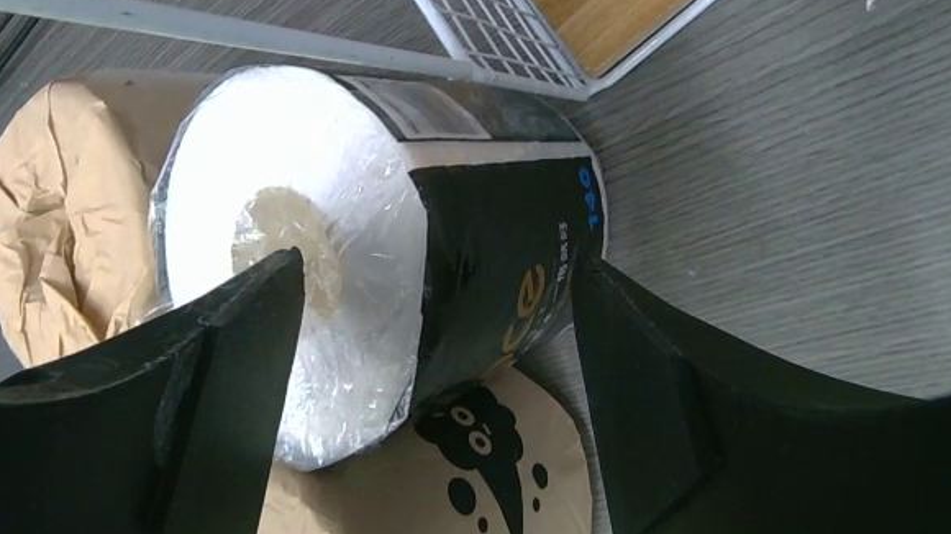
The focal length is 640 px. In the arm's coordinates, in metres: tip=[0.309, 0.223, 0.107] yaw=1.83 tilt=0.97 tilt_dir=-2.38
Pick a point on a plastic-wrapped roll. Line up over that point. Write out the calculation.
Plastic-wrapped roll: at (440, 207)
Spot straight below the gripper: (433, 274)
Offset right in the picture ≈ 0.009 m
Offset up in the picture ≈ 0.016 m
Picture right, in the arm's axes = (cos(yaw), sin(yaw)) = (cos(1.83), sin(1.83)) = (-0.256, 0.967)
Picture up, in the arm's axes = (-sin(yaw), cos(yaw)) = (-0.967, -0.256)
Move = offset right × picture right + offset up × picture up = 0.009 × (-0.256, 0.967) + 0.016 × (-0.967, -0.256) = (-0.018, 0.005) m
Target = tip + move = (0.309, 0.223) + (-0.018, 0.005) = (0.291, 0.228) m
Length of the move = √((-0.018)² + 0.005²) = 0.019 m
Lined up to begin with (within 0.02 m)? 0.019 < 0.02, so yes
